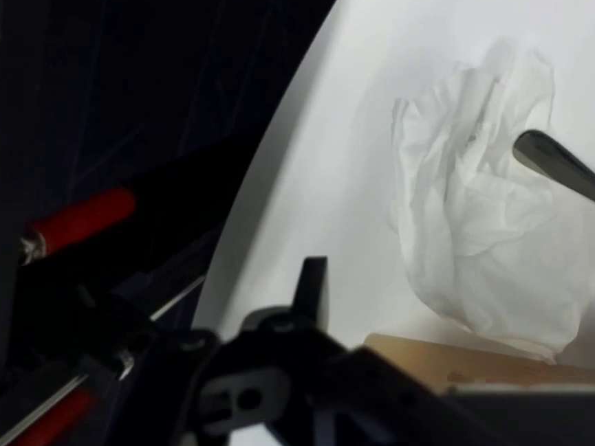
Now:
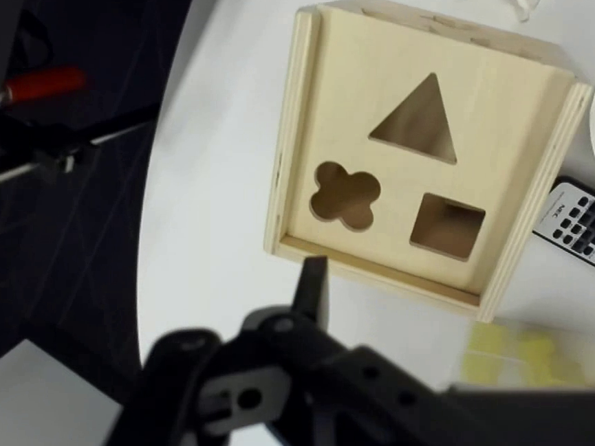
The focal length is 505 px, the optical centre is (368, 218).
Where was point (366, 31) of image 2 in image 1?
out of view
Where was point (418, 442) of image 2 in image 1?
on the gripper
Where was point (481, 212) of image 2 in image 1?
out of view
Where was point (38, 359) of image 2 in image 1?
out of view
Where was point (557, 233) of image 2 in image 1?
out of view
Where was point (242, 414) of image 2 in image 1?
on the gripper
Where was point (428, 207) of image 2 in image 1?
out of view
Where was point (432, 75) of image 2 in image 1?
out of view
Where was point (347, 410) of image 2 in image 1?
on the gripper
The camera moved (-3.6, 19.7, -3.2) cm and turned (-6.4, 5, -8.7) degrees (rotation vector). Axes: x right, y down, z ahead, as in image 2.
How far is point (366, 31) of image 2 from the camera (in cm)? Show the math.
Match in image 1: out of view, so can't triangulate
Depth ≈ 24.3 cm
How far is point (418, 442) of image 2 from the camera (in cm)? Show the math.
Match in image 1: it moves with the camera, so can't triangulate
Depth ≈ 7.4 cm
